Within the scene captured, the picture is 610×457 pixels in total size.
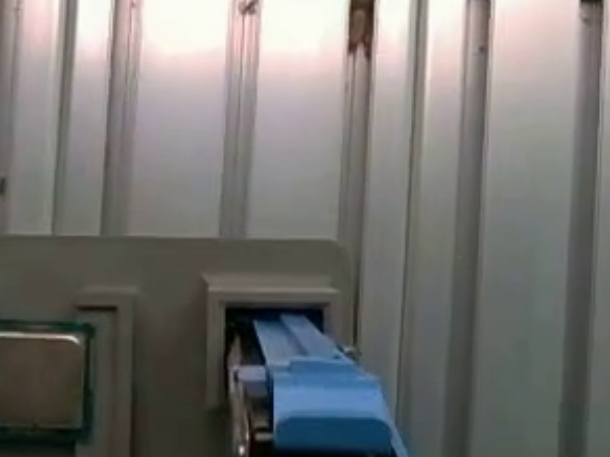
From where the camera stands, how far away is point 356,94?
291mm

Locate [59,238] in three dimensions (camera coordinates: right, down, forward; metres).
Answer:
(-0.080, 0.003, 0.266)

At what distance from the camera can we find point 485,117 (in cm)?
29.0

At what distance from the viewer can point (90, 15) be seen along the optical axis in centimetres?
27.6

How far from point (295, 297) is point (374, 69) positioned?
0.305ft

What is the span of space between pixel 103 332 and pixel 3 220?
2.17 inches

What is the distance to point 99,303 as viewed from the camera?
256 mm

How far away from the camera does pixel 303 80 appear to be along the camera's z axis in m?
0.28

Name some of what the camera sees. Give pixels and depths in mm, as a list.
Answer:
- processor chip (30,382): 252 mm
- blue rail (320,424): 118 mm
- slatted table (592,224): 294 mm

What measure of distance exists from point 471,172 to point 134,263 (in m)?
0.12

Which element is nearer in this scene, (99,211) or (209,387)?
(209,387)

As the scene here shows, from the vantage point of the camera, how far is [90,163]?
0.904 ft

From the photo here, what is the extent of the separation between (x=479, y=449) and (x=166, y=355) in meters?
0.11

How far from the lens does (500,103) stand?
0.29 m

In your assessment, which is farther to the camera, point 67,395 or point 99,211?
point 99,211

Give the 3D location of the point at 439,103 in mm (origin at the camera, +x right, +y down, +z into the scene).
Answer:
(46, -43, 289)

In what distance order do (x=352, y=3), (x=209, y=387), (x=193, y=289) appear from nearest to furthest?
(x=209, y=387), (x=193, y=289), (x=352, y=3)

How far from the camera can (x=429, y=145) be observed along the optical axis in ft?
0.94
